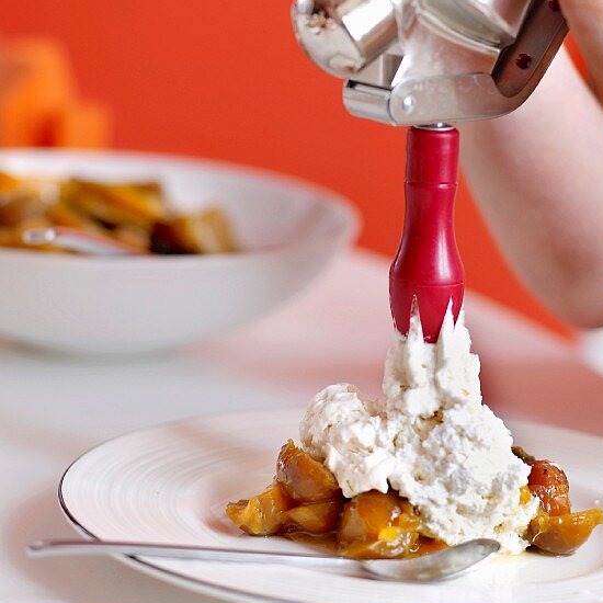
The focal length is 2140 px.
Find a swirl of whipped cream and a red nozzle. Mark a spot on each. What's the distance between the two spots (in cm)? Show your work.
Swirl of whipped cream: at (427, 441), depth ≈ 63.7 cm
Red nozzle: at (429, 235), depth ≈ 64.3 cm
Offset in the image plane ≈ 6.1 cm
Depth offset = 64.3 - 63.7 = 0.6 cm
Total distance = sqrt(offset in the image plane^2 + depth offset^2) = sqrt(6.1^2 + 0.6^2) = 6.1 cm
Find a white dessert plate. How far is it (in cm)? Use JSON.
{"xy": [503, 592], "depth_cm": 59.5}
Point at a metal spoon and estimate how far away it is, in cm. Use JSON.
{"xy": [373, 569], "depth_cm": 60.3}
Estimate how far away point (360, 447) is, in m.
0.633
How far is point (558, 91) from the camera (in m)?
0.805
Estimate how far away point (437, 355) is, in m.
0.646
